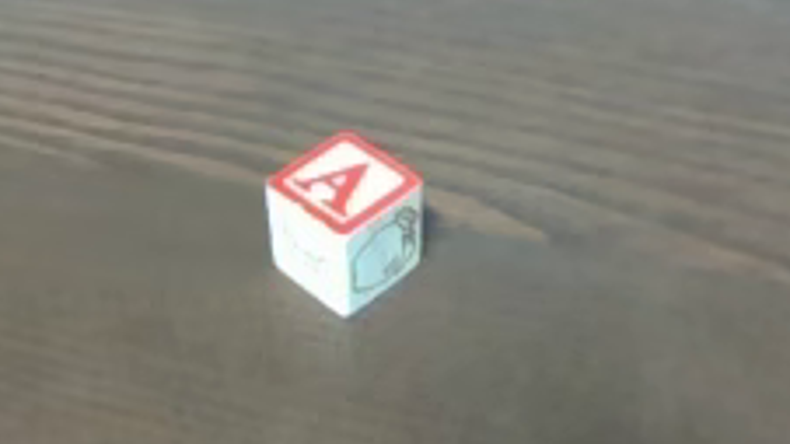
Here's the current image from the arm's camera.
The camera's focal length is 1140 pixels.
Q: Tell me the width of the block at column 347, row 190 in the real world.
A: 4.2 centimetres
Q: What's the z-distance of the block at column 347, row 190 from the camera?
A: 28.8 centimetres
